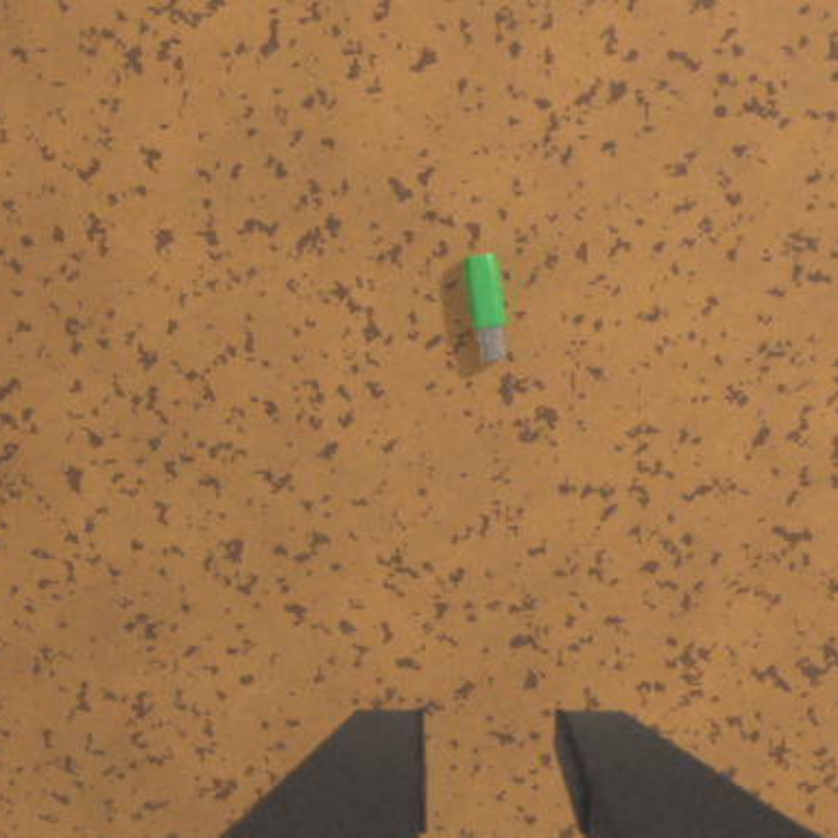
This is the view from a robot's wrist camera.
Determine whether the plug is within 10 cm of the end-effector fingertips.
No.
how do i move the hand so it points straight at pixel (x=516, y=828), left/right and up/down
4.7 cm right / 22.6 cm down.
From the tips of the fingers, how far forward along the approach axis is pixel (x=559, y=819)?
30.1 cm.
